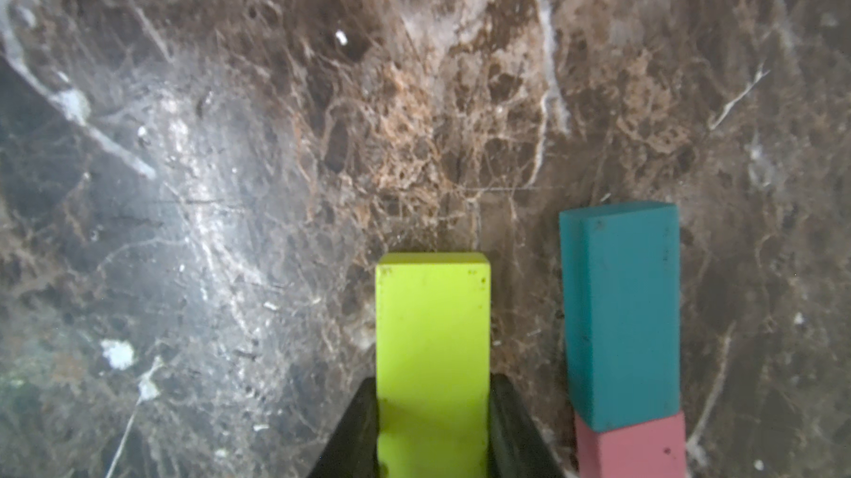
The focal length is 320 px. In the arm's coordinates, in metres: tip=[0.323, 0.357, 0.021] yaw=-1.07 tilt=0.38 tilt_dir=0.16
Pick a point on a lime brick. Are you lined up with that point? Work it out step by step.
Lime brick: pixel (432, 318)
Where the gripper would land: (437, 393)
Offset right in the image ~ -0.004 m
Offset up in the image ~ 0.026 m
Image right, in the arm's axes = (cos(yaw), sin(yaw)) = (cos(-1.07), sin(-1.07)) = (0.480, -0.877)
Image up, in the arm's axes = (-sin(yaw), cos(yaw)) = (0.877, 0.480)
Move = offset right * image right + offset up * image up = -0.004 * (0.480, -0.877) + 0.026 * (0.877, 0.480) = (0.021, 0.016) m
Target = tip + move = (0.323, 0.357) + (0.021, 0.016) = (0.344, 0.373) m
Length of the move = sqrt(0.021**2 + 0.016**2) = 0.026 m
Lined up (within 0.02 m)? 0.026 >= 0.02, so no
